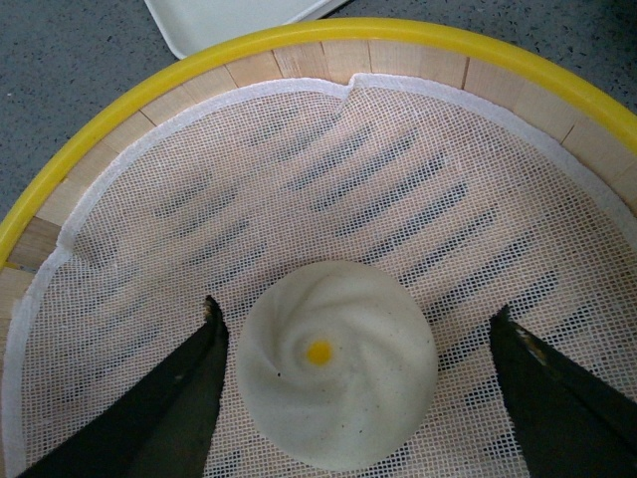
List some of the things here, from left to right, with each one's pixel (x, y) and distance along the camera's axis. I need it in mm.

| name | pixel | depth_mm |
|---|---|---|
| white steamed bun | [336, 360] | 97 |
| white mesh steamer cloth | [473, 208] | 135 |
| bamboo steamer basket | [600, 132] | 102 |

